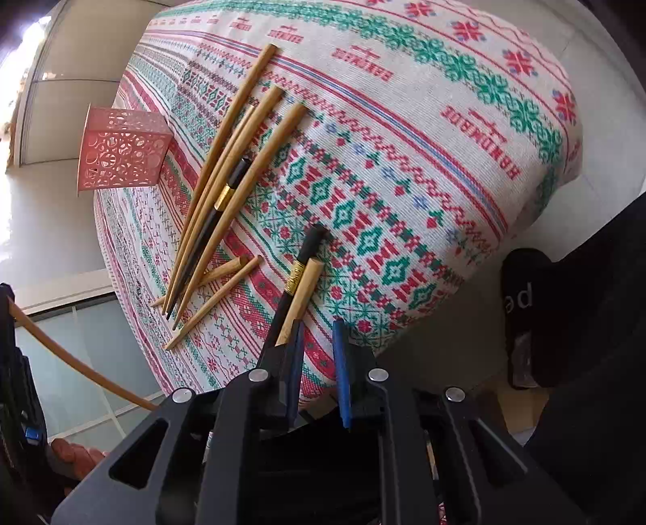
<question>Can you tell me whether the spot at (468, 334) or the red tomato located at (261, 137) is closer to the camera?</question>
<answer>I don't see a red tomato.</answer>
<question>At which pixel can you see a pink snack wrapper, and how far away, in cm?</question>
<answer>No pink snack wrapper in view, so I can't say.</answer>
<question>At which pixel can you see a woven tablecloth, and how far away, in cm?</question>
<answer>(404, 121), 9 cm</answer>
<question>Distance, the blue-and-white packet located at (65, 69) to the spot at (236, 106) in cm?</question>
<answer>I'd need a view that shows the blue-and-white packet, and this one doesn't.</answer>
